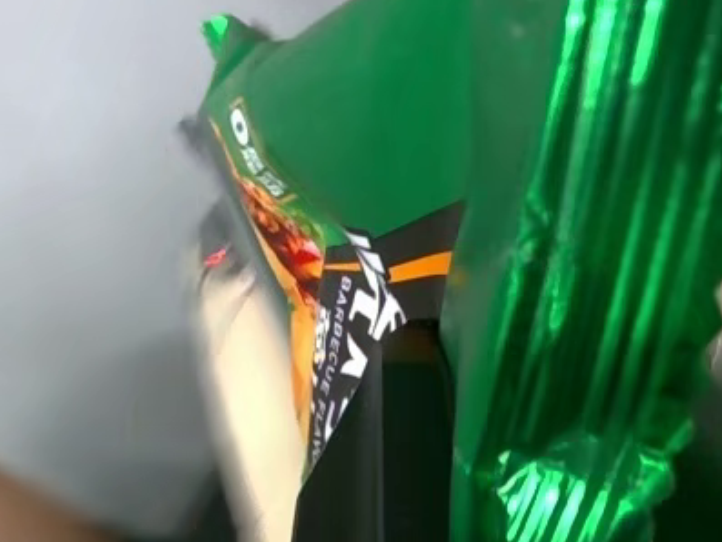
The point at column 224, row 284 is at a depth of 59.8 centimetres.
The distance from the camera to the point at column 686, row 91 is 5.2 centimetres.
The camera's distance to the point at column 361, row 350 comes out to 11.3 centimetres.
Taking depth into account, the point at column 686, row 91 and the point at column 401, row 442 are 3.8 centimetres apart.
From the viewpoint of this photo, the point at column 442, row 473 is 6.5 centimetres away.
